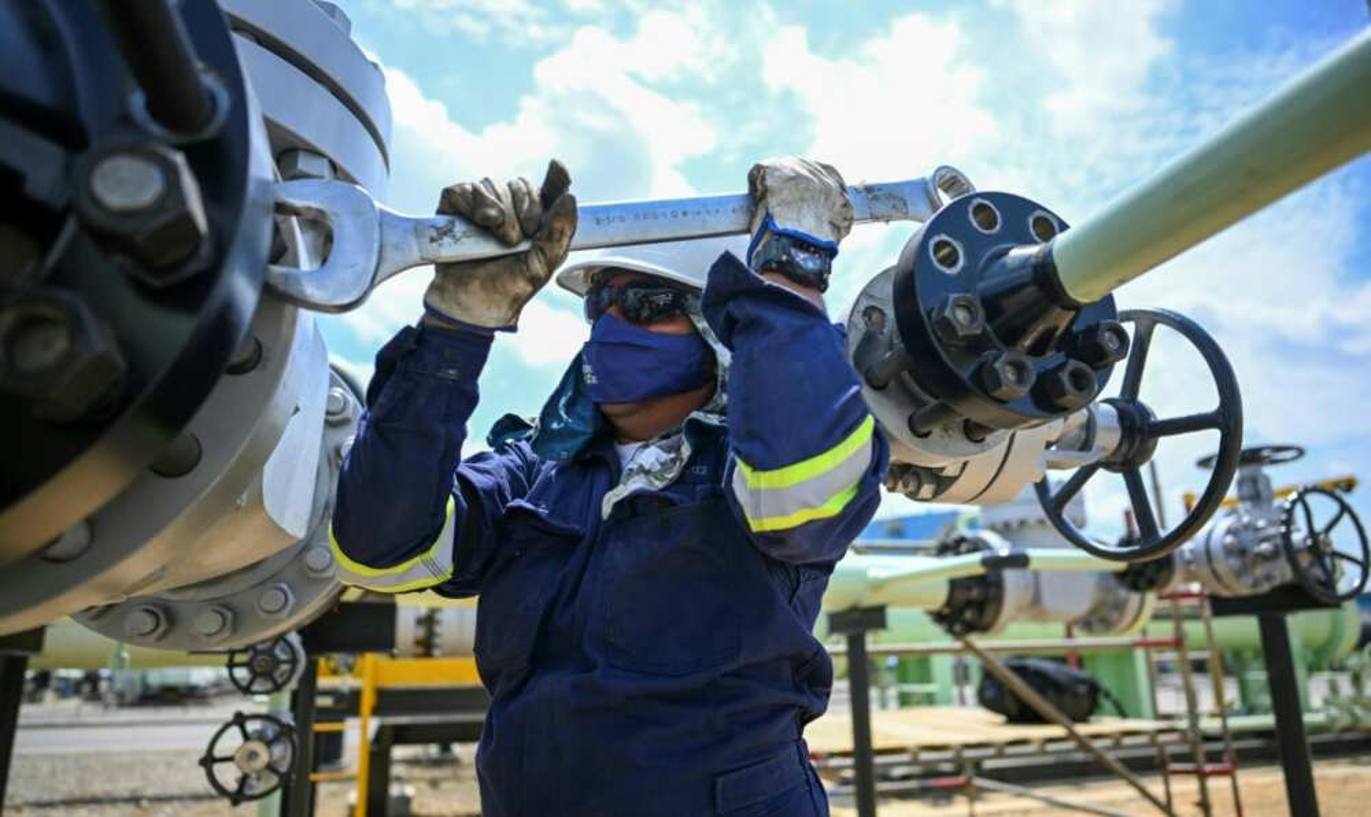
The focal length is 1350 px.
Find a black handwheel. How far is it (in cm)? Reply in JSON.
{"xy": [1148, 439], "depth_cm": 211.8}
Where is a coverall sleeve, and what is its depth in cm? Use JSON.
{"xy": [793, 421], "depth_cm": 150.3}
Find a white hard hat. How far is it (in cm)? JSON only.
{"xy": [653, 261], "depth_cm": 188.6}
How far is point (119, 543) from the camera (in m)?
1.173
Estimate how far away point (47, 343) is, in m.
1.001
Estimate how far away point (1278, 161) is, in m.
1.182
